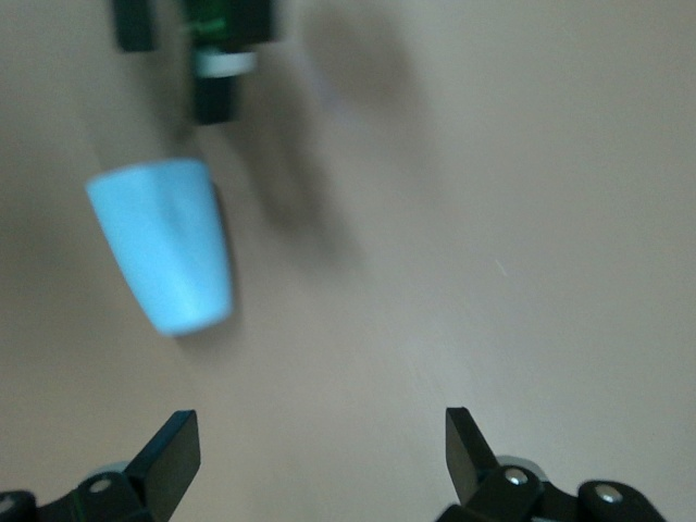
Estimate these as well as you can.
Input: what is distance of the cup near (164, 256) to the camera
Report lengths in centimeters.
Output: 25.5 cm
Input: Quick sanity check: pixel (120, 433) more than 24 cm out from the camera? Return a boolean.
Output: true
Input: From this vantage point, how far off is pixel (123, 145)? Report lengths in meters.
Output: 0.327 m
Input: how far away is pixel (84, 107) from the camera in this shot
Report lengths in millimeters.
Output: 325 mm
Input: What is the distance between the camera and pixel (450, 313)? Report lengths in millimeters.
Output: 330 mm
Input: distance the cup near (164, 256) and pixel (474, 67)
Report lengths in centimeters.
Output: 26.1 cm
